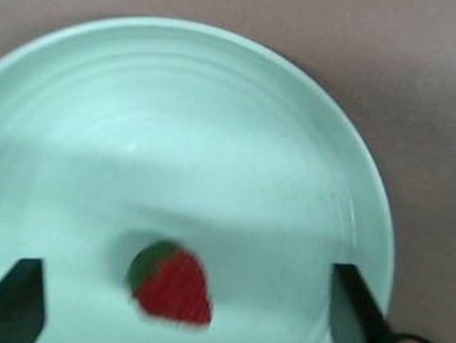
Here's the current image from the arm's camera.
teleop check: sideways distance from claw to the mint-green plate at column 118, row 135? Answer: 3.3 cm to the left
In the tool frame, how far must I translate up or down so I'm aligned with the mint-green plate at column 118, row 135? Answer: 4.3 cm up
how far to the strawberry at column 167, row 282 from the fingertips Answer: About 4.0 cm
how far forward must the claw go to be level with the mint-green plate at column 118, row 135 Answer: About 5.8 cm
